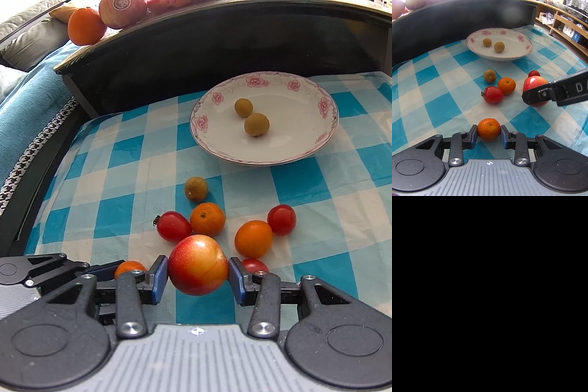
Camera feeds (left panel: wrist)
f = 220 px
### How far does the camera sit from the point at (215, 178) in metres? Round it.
~0.26m

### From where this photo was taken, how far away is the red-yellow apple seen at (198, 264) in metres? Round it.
~0.12m

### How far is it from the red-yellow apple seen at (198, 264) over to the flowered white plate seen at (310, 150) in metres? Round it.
~0.15m

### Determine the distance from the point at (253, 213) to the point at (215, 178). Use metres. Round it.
~0.06m

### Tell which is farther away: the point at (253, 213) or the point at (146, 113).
the point at (146, 113)

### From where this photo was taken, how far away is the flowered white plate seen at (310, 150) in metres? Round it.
~0.20m

